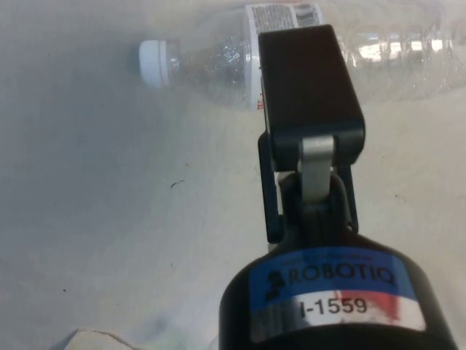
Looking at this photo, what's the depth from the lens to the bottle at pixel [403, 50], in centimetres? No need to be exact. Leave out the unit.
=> 28
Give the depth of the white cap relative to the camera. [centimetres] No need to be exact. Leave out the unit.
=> 29
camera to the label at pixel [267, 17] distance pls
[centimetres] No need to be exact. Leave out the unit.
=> 29
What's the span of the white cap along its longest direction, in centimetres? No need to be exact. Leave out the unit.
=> 3
